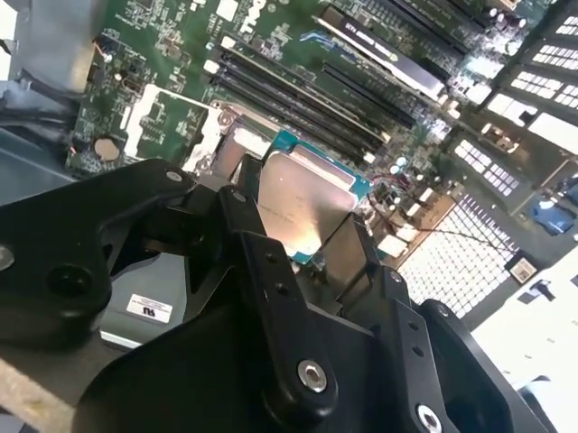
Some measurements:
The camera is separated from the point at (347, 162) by 31.7 centimetres.
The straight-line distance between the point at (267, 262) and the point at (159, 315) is 20.2 centimetres.
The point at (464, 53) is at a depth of 27.1 centimetres.
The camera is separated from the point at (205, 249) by 10.4 centimetres.
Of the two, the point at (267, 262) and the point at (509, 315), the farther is the point at (509, 315).
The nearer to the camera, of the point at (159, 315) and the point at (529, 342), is the point at (159, 315).
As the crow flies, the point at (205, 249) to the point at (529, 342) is 55.3 centimetres.
